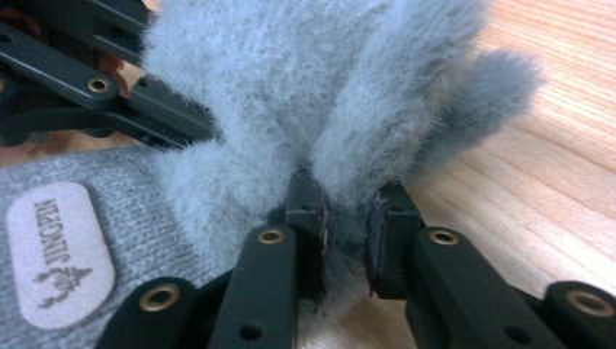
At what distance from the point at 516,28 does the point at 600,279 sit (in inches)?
3.99

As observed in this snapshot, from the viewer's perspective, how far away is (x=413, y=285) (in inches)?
2.82

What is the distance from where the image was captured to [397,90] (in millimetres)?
78

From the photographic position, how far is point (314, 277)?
78mm

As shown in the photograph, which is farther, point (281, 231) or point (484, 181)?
point (484, 181)

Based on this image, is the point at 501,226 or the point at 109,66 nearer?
the point at 501,226

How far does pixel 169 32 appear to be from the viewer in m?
0.11

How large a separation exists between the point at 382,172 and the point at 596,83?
98 millimetres

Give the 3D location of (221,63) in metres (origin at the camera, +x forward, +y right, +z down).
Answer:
(0.108, -0.029, -0.038)

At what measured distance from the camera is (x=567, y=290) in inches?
2.23

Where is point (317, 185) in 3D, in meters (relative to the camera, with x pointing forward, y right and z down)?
(0.087, 0.003, 0.003)

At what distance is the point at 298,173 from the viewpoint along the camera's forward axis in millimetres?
94

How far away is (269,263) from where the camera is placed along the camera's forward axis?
0.203 feet

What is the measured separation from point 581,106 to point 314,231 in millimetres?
113

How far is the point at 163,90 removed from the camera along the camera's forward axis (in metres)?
0.12

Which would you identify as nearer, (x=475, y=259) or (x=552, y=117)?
(x=475, y=259)

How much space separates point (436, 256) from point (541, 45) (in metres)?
0.12
